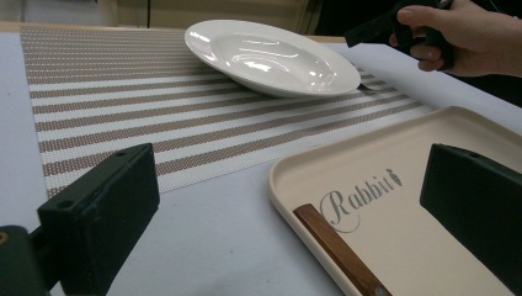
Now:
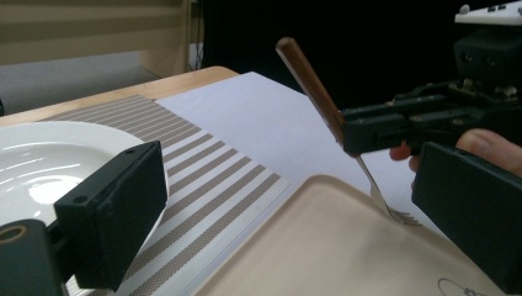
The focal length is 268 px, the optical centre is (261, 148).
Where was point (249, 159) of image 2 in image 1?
[394, 89]
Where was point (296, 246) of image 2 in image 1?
[442, 138]
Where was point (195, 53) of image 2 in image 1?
hidden
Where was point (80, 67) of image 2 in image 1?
hidden
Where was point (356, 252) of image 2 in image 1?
[494, 157]
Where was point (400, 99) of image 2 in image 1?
moved
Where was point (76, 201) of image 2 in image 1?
on the gripper
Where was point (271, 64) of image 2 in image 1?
hidden
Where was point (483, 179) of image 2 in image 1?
on the gripper
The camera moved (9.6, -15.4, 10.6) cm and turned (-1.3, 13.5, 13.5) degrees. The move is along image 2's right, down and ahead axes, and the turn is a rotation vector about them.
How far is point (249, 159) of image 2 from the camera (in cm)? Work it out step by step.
Same point in image 1: (394, 89)
Lens distortion: small
With the camera's turn undone = (394, 89) rotated by (1.3, -13.5, -13.5) degrees = (307, 67)
Shift in y = 67 − 159 = -92 px
Pixels from centre = 67 − 148 = -81 px
Depth = (focal length × move down − pixels from centre × move ahead) ÷ shift = (268 × (-15.4) − (-81) × 10.6) ÷ (-92) = (-4127.2 − (-858.6)) ÷ (-92) = -3268.6 ÷ (-92) = 35.5 cm
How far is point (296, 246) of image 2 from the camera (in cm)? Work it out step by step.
Same point in image 1: (442, 138)
Lens distortion: small
With the camera's turn undone = (442, 138) rotated by (1.3, -13.5, -13.5) degrees = (355, 103)
Shift in y = 103 − 246 = -143 px
Pixels from centre = 103 − 148 = -45 px
Depth = (focal length × move down − pixels from centre × move ahead) ÷ shift = (268 × (-15.4) − (-45) × 10.6) ÷ (-143) = (-4127.2 − (-477)) ÷ (-143) = -3650.2 ÷ (-143) = 25.5 cm
